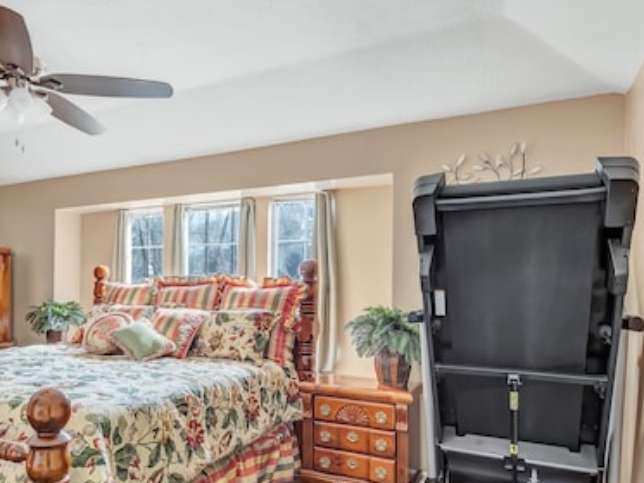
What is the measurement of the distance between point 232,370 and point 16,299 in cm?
357

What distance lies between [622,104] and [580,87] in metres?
0.26

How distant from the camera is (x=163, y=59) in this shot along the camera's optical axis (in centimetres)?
318

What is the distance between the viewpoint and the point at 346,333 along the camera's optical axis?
4310 millimetres

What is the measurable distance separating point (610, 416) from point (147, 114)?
3.57 m

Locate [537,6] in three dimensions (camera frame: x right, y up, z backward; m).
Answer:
(0.98, 1.10, -2.73)

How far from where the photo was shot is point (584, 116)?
11.3 feet

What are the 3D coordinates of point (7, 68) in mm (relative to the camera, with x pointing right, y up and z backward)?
(-1443, 800, -2204)

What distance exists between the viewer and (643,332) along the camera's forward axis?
2.66 metres

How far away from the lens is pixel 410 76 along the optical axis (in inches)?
134

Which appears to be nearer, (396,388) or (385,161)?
(396,388)

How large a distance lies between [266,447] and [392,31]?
8.39 feet

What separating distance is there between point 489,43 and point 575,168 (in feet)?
3.09

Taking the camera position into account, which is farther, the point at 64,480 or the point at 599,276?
the point at 599,276

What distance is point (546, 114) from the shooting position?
3526 mm

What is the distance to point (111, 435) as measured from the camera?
184 cm

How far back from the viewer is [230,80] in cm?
360

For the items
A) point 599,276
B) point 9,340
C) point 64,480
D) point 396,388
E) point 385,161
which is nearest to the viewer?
point 64,480

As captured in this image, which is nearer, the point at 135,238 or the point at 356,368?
the point at 356,368

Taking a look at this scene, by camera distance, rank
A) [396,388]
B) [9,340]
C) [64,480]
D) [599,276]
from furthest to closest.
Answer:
1. [9,340]
2. [396,388]
3. [599,276]
4. [64,480]

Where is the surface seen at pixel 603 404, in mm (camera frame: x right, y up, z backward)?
(1207, -729, -2468)

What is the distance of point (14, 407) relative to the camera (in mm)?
1845

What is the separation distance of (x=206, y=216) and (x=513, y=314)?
3.08m
